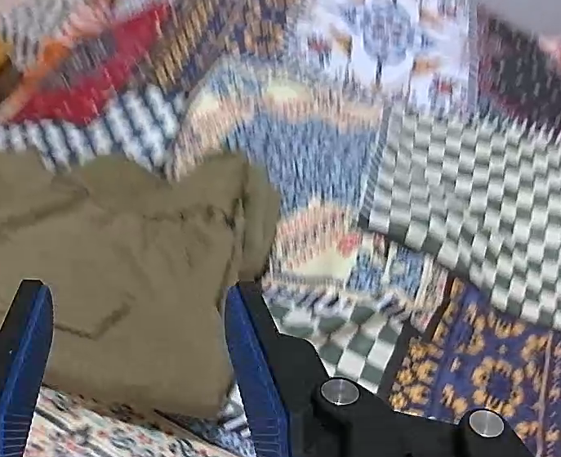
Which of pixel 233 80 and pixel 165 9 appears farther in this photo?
pixel 165 9

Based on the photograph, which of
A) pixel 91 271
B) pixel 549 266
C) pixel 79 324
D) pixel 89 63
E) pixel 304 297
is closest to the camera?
pixel 79 324

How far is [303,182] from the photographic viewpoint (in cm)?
36.3

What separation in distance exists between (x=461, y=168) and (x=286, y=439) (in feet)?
1.288

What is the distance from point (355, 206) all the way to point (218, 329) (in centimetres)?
13.2

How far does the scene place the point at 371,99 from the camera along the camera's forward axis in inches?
18.47

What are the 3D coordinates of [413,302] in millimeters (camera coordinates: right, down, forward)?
(85, 47, 309)

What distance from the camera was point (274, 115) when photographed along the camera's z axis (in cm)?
41.6

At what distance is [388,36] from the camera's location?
51.7 cm

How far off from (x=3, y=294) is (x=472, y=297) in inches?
11.84

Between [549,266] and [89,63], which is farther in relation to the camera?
[89,63]

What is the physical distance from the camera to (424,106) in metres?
0.472

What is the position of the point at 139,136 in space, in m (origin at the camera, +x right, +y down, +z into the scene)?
(-0.122, -0.080, 0.421)

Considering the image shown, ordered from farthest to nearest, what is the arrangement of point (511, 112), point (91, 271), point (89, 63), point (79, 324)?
point (89, 63), point (511, 112), point (91, 271), point (79, 324)

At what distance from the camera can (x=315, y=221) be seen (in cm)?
33.9

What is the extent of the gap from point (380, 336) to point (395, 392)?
36 millimetres

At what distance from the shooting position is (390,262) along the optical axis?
1.059ft

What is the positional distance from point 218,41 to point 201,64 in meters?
0.039

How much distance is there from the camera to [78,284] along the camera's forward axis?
0.261 m

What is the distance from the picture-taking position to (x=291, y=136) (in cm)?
39.2

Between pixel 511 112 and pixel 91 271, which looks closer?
pixel 91 271

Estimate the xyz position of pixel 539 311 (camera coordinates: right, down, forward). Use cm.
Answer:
(20.0, 6.5, 34.4)

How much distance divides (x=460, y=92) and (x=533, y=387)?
0.296 metres
